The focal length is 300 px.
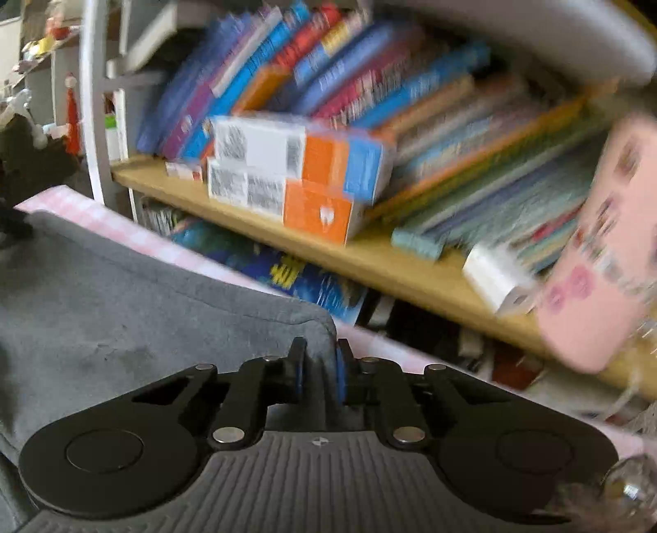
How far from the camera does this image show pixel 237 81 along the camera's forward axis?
0.262m

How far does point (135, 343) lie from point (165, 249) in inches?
5.34

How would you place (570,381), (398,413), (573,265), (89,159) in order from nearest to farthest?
(398,413), (573,265), (570,381), (89,159)

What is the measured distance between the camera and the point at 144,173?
0.329m

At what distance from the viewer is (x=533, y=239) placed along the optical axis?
20.2 cm

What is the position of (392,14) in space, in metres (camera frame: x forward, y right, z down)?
(0.173, 0.059, -0.205)

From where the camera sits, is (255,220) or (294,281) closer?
(255,220)

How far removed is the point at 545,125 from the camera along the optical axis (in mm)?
154

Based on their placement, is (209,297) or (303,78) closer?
(209,297)

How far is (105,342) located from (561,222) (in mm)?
335

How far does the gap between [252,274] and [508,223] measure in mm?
260

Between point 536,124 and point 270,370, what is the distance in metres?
0.228

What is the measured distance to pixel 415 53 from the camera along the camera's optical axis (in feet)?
0.596

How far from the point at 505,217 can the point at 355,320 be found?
184 millimetres

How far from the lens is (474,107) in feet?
0.607

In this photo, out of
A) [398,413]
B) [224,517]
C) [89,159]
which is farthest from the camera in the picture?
[89,159]

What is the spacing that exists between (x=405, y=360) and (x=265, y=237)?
0.146 meters

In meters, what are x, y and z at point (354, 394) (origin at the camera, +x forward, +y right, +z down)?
(0.089, 0.012, 0.038)

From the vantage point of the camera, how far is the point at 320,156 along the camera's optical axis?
207 millimetres

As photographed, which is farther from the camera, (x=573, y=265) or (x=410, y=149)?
(x=410, y=149)

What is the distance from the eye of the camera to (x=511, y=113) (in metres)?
0.174

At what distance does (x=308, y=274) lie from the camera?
351 mm

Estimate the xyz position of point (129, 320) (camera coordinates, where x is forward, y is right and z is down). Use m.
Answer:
(0.169, -0.121, 0.031)
